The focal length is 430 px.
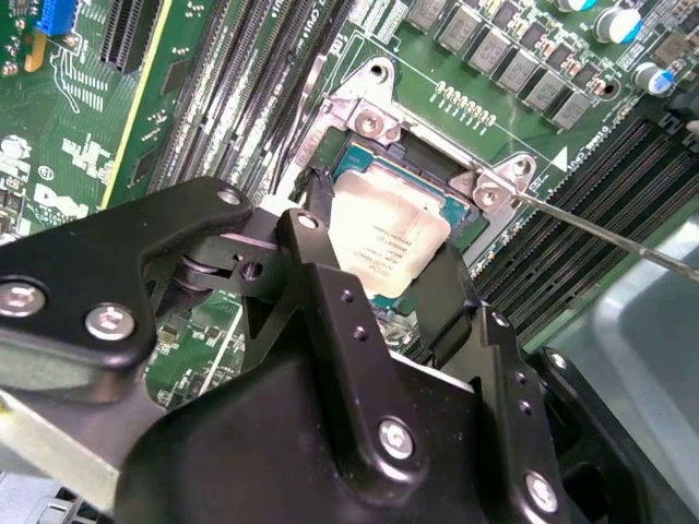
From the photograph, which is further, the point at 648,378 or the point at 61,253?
the point at 648,378

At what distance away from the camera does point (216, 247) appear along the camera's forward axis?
0.104 meters

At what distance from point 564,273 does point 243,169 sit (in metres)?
0.124

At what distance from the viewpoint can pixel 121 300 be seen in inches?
2.68

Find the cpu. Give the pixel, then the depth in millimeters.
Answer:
(384, 241), 151 millimeters

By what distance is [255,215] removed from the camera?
0.384 ft

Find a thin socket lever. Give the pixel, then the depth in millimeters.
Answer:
[612,235], 106 millimeters

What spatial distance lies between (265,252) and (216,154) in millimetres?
52

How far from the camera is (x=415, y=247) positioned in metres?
0.153

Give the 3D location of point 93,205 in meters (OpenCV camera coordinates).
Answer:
(-0.094, -0.019, 0.158)

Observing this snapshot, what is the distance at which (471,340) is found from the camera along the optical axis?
11.5cm

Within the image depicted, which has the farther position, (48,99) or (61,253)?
(48,99)

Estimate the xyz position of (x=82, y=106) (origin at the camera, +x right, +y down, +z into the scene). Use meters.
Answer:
(-0.086, -0.049, 0.138)

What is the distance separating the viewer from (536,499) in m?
0.068

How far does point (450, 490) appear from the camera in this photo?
0.070m

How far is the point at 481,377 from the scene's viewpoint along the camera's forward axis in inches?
3.88

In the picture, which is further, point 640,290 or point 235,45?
point 640,290

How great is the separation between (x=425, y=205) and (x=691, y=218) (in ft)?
0.316

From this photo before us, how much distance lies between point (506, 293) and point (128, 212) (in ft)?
0.449
